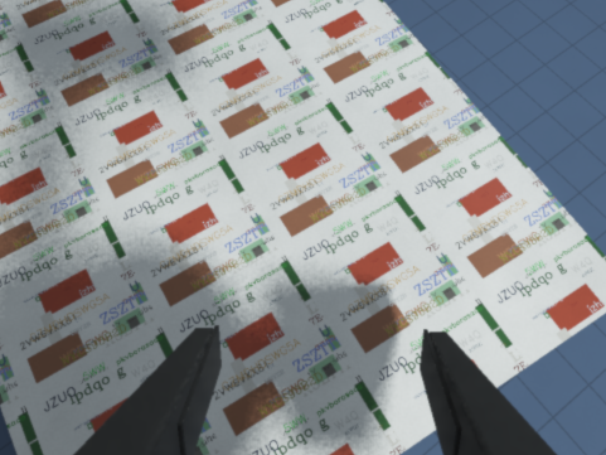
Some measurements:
The distance between the lens and the spot at pixel column 8, row 212 is 20.5 centimeters.
As the crow flies, the spot at pixel column 8, row 212 to the spot at pixel column 544, row 86 is 22.5 centimeters.
Seen from the camera, the spot at pixel column 87, row 216 lies at a depth of 20.2 centimeters.
